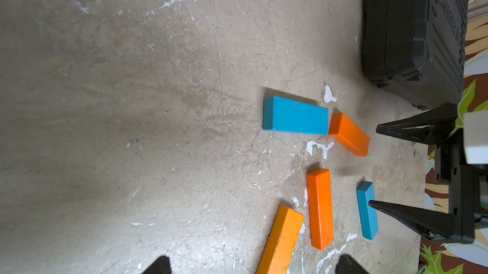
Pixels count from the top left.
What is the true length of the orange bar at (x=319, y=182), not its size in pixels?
0.092 m

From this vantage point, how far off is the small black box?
0.251 m

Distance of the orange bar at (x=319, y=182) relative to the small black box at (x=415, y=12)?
0.237 m

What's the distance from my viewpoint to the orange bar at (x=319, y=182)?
0.233 m

